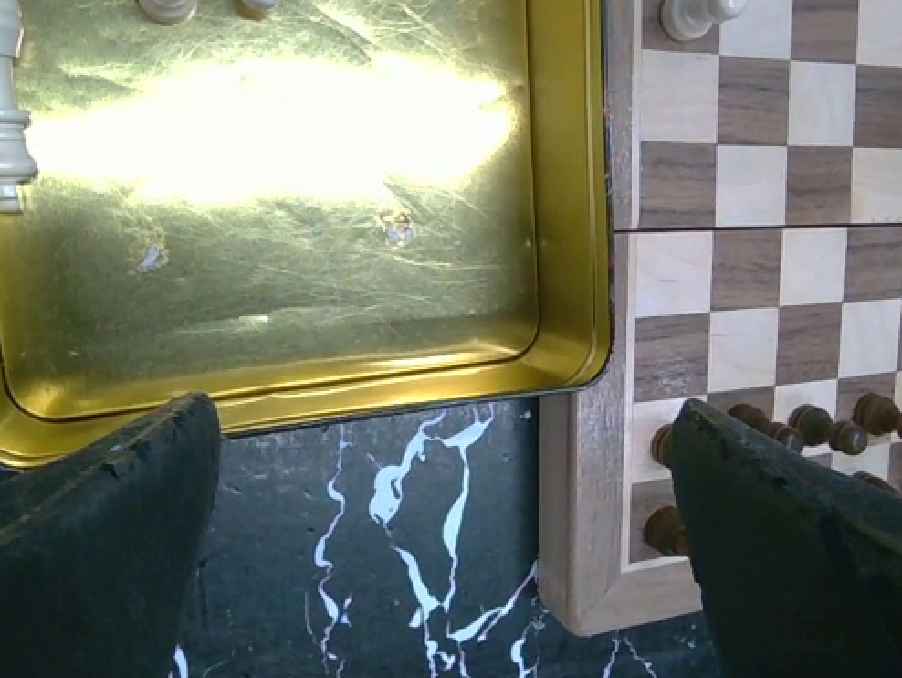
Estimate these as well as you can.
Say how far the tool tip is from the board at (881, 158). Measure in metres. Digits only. 0.233
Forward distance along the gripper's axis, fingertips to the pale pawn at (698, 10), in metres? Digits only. 0.149
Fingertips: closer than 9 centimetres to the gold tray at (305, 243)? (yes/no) No.
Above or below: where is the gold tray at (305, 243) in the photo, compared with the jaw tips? Above.
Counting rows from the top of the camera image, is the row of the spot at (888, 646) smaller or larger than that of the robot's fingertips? Larger.
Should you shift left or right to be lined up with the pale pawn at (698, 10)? right
